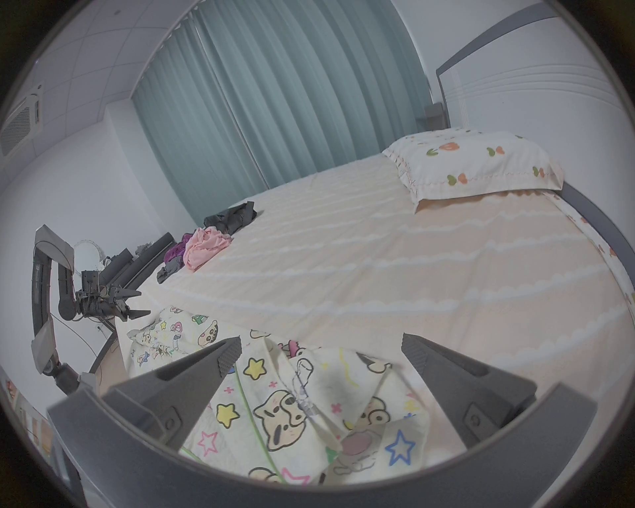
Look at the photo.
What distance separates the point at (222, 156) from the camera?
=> approximately 1.576 m
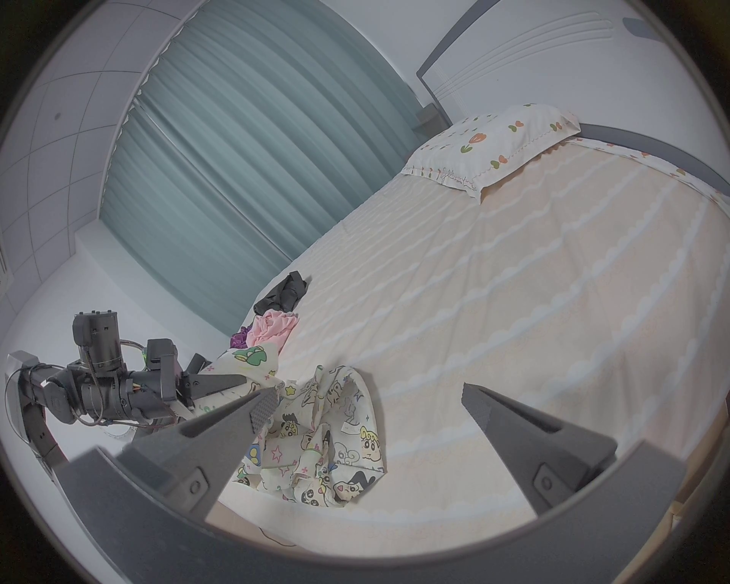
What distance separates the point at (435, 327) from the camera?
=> approximately 0.266 m
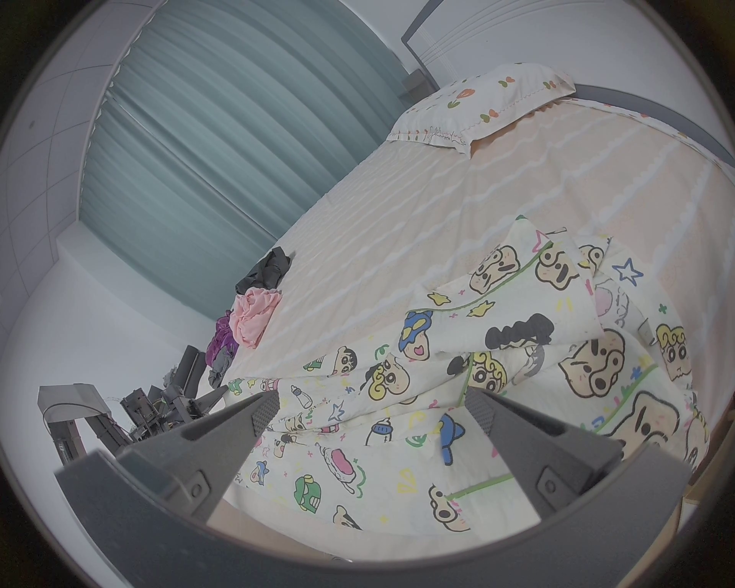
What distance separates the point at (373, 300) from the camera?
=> approximately 0.289 m
